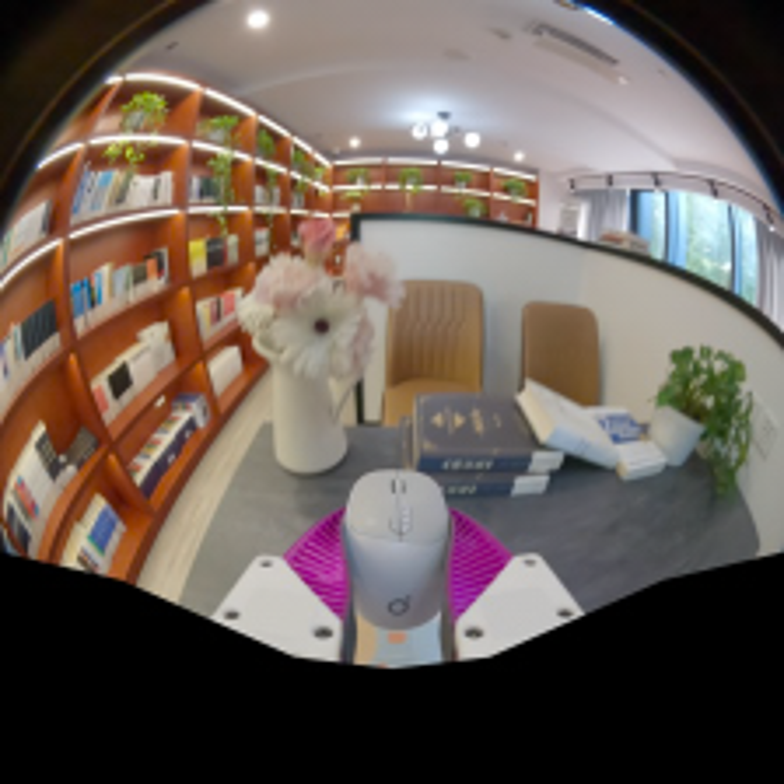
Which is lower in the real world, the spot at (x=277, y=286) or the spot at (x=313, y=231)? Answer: Of the spot at (x=277, y=286) and the spot at (x=313, y=231), the spot at (x=277, y=286) is lower.
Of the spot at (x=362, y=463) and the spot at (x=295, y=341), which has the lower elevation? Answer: Of the spot at (x=362, y=463) and the spot at (x=295, y=341), the spot at (x=362, y=463) is lower.
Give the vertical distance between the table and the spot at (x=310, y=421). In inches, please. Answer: Relative to the table, the height of the spot at (x=310, y=421) is 4 in.
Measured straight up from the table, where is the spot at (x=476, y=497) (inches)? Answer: Measured up from the table, the spot at (x=476, y=497) is at 0 in.
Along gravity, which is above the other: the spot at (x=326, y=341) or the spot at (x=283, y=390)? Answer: The one that's higher is the spot at (x=326, y=341).
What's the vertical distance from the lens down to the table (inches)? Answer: The camera is 14 in above the table.
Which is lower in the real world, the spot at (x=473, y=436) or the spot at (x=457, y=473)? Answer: The one that's lower is the spot at (x=457, y=473).
